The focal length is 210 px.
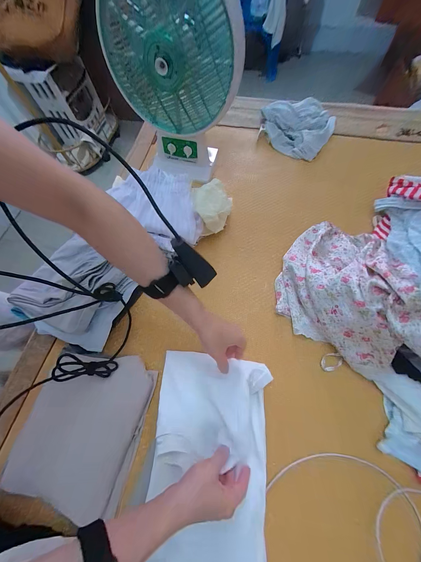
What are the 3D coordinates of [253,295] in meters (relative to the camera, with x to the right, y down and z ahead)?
(0.101, 0.034, 0.498)

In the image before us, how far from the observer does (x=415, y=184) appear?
0.503 metres

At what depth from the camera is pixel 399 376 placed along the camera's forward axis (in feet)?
1.252

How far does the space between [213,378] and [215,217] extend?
339 millimetres

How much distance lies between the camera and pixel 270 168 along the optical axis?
652 millimetres

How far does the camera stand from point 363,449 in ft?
1.206

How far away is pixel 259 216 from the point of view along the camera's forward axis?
23.08 inches

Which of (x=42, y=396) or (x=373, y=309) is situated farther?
(x=42, y=396)

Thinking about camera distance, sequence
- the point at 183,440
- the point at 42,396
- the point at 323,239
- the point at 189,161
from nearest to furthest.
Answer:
the point at 183,440, the point at 42,396, the point at 323,239, the point at 189,161

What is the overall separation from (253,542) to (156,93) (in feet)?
2.791

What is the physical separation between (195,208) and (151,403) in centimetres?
41.5

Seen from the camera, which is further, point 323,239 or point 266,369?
point 323,239

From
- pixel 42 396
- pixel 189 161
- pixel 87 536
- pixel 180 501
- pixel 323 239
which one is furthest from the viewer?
pixel 189 161

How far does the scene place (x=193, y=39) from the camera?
41.9cm

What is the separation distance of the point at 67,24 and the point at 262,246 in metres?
1.363

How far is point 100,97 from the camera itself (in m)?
1.309

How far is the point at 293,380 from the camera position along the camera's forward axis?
423 mm

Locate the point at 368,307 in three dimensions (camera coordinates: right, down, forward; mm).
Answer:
(277, 47, 372)

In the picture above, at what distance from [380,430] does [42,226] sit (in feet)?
2.643

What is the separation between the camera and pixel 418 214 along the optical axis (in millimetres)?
481

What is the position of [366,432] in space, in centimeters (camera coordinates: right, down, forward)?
(27.8, 27.1, 37.8)

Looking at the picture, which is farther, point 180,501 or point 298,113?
point 298,113

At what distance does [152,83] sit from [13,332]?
0.629 meters
